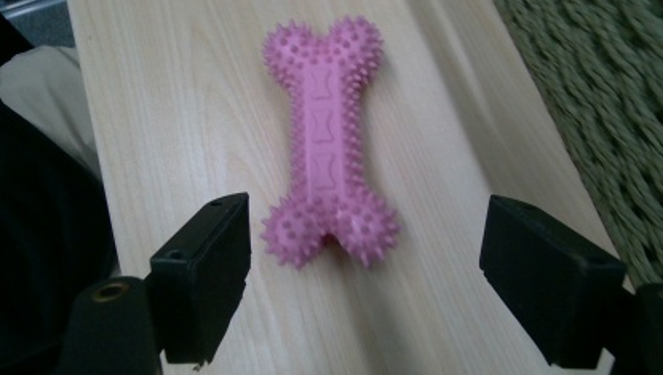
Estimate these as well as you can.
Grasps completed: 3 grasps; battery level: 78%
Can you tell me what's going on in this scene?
A pink, spiky bone-shaped toy lies on a pale wood-grain surface, with two black gripper jaws reaching in from the bottom of the view. A chunky green knitted textile is on the right, and dark and light fabric shows along the left edge.

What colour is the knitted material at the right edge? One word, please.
Green

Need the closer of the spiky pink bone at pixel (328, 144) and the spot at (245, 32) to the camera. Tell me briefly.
Pretty sure it's the spiky pink bone at pixel (328, 144).

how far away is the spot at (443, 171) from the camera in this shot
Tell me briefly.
That's 172 mm.

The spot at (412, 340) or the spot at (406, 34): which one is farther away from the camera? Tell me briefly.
The spot at (406, 34) lies farther out.

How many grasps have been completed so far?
3 grasps have been completed so far.

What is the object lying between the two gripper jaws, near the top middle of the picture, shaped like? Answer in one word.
Bone

